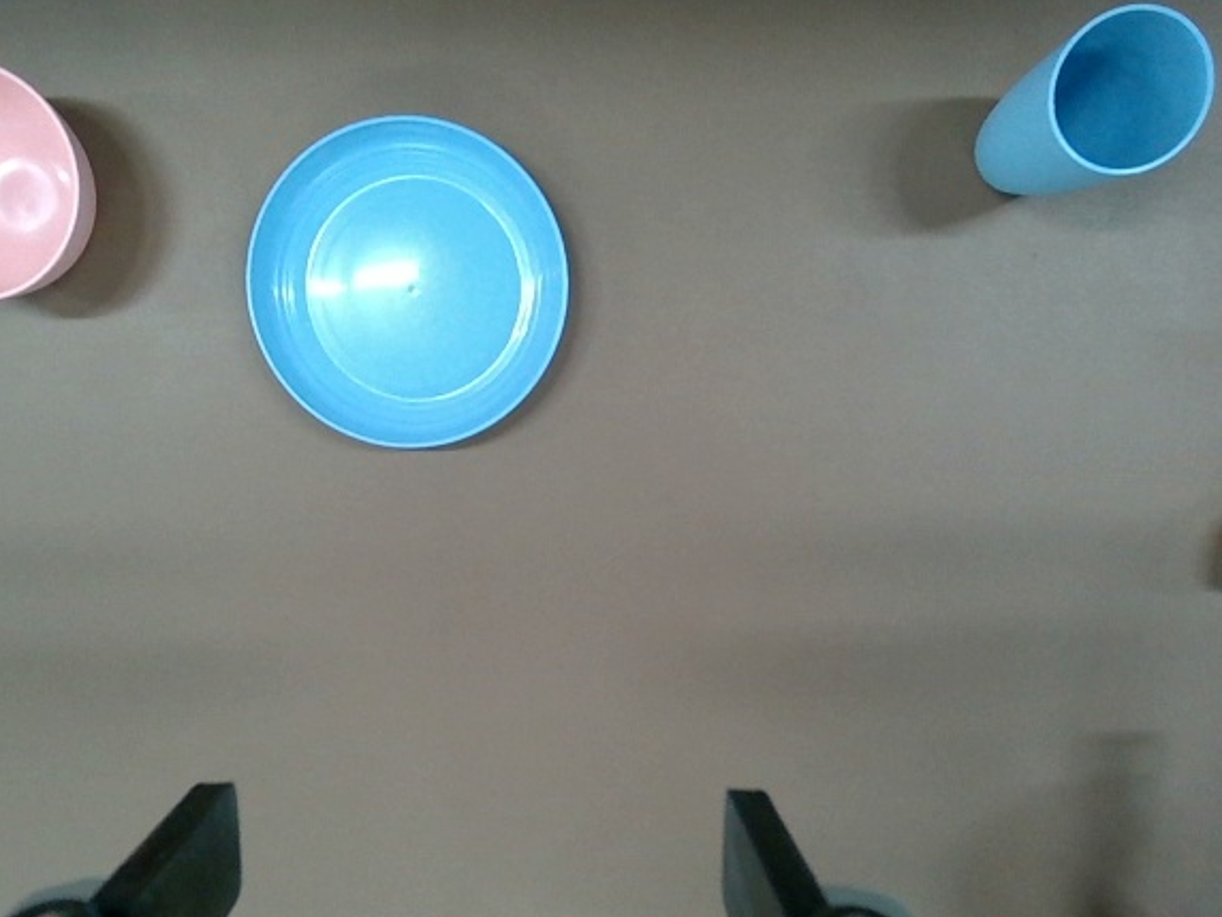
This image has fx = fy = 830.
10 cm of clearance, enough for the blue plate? No.
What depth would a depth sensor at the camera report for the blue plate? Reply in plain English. It's roughly 52.0 cm from the lens.
